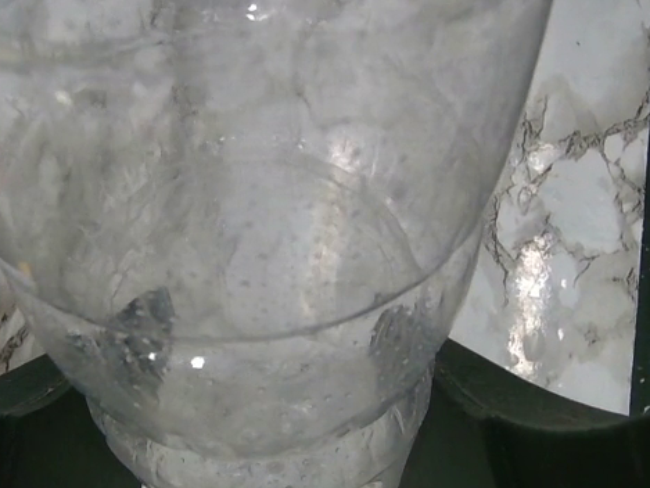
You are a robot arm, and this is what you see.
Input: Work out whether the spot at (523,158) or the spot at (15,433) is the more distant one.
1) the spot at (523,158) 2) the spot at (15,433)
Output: 1
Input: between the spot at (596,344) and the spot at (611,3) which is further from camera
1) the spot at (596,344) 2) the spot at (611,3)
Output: 2
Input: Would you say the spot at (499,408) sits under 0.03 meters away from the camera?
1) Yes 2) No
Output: 2
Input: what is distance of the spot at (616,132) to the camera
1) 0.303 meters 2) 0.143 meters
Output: 1
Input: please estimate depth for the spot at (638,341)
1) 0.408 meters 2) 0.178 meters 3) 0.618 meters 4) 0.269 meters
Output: 4
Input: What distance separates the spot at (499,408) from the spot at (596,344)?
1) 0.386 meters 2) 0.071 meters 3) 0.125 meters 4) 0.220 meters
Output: 4
